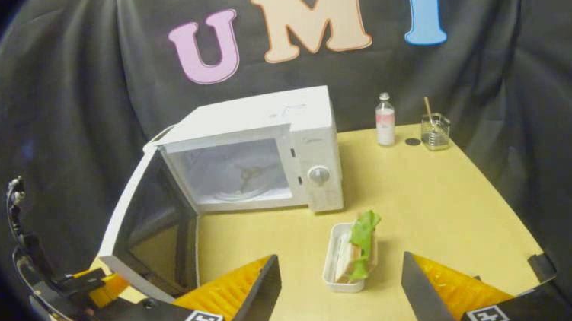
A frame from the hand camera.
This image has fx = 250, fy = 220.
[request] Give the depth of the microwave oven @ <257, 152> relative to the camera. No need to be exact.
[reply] It's 33 in away.
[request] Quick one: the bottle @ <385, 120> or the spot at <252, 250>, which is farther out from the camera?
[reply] That would be the bottle @ <385, 120>.
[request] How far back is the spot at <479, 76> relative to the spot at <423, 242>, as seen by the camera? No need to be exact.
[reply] About 10 in further away.
